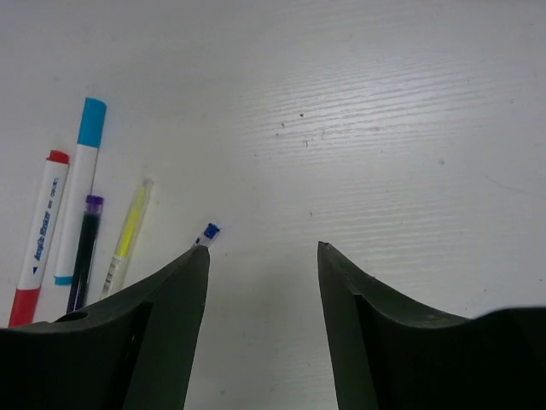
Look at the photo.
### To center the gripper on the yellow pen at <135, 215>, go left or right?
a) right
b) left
b)

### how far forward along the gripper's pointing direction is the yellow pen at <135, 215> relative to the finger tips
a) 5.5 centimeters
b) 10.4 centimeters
a)

